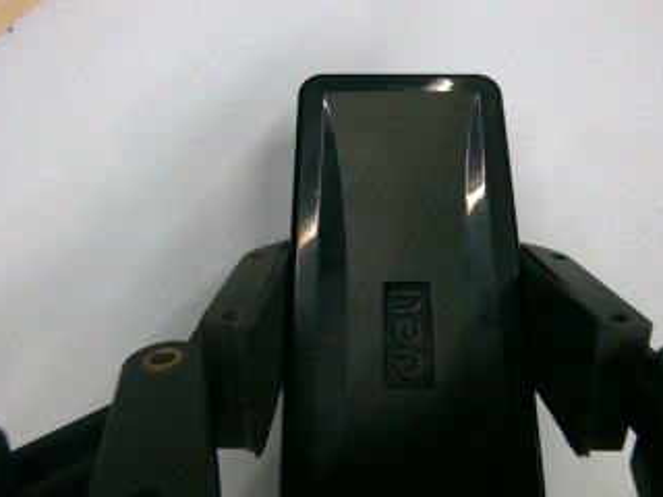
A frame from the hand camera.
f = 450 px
The camera is separated from the spot at pixel (606, 150) by 13 cm.
The estimated distance from the spot at pixel (146, 228) to the spot at pixel (42, 160) is 4 cm.
Seen from the camera, the spot at pixel (610, 50) lies at a depth of 14 cm.
